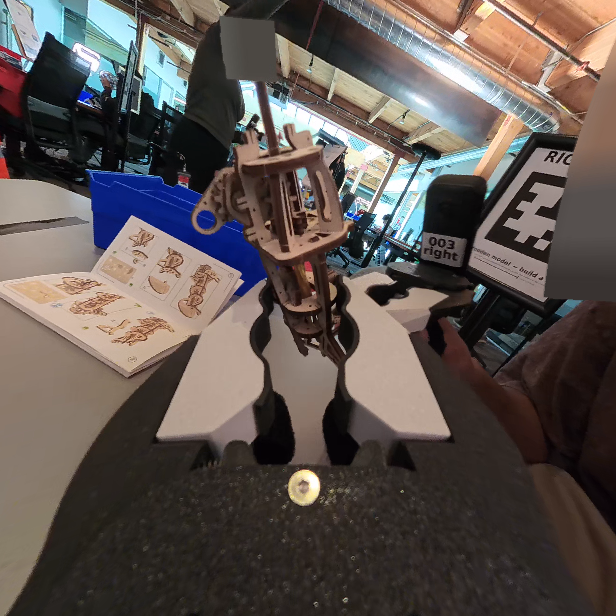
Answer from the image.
the framed sign at (520, 216) compared to the blue bin at (150, 206), nearer	the blue bin
the grey table at (39, 400) compared to the open instruction booklet at (126, 293), nearer	the grey table
the surface at (181, 412) compared to the person at (206, 116), nearer	the surface at (181, 412)
the surface at (32, 534) compared to the surface at (168, 369), nearer	the surface at (168, 369)
the surface at (150, 301) compared to the surface at (505, 302), nearer	the surface at (150, 301)
camera depth of the surface at (434, 24)	109 inches
sensor-to-surface at (493, 373) distance	106 inches
